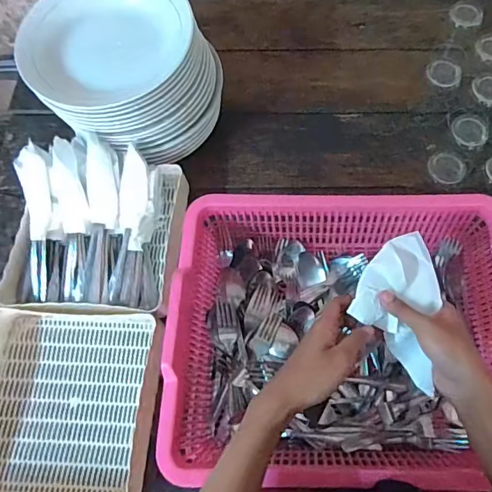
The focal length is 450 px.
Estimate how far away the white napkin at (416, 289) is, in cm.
45.0
